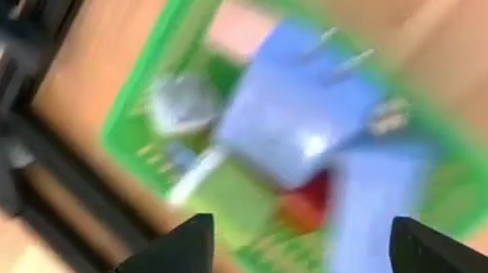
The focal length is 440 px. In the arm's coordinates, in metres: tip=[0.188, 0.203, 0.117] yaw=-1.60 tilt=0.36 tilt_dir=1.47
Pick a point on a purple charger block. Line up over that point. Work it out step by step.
Purple charger block: pixel (382, 171)
Going straight down, the gripper lands at: (342, 164)
Error right in the image ≈ 0.014 m
Error up in the image ≈ -0.001 m
Image right, in the arm's axes = (cos(yaw), sin(yaw)) = (cos(-1.60), sin(-1.60)) = (-0.029, -1.000)
Image up, in the arm's axes = (-sin(yaw), cos(yaw)) = (1.000, -0.029)
Move = error right · image right + error up · image up = 0.014 · (-0.029, -1.000) + (-0.001) · (1.000, -0.029) = (-0.001, -0.014) m
New position = tip + move = (0.188, 0.203) + (-0.001, -0.014) = (0.187, 0.189) m
Length of the move = √((-0.001)² + (-0.014)²) = 0.014 m
Lined up to begin with (within 0.02 m)? 0.014 < 0.02, so yes
